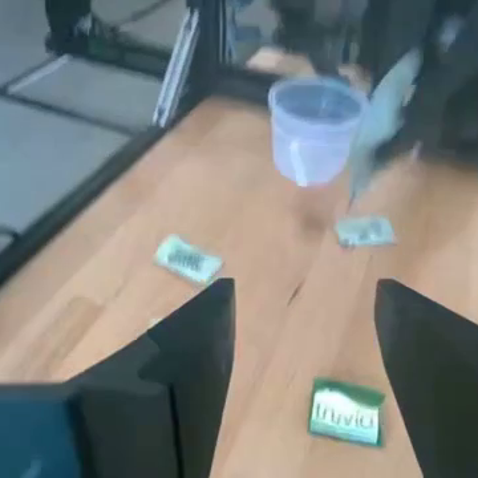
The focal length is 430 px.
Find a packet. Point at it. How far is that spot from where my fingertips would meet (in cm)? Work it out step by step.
Where the fingertips would meet: at (304, 310), depth ≈ 10.9 cm
Packet: at (347, 412), depth ≈ 30.2 cm
Forward = object depth − fingertip depth = 30.2 − 10.9 = 19.3 cm
Right of the fingertips ≈ 4.9 cm
Down from the fingertips ≈ 10.4 cm
Distance = √(forward² + right² + down²) = √(19.3² + 4.9² + 10.4²) = 22.5 cm
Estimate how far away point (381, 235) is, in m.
0.436
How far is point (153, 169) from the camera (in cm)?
49.7
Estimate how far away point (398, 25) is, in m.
0.187
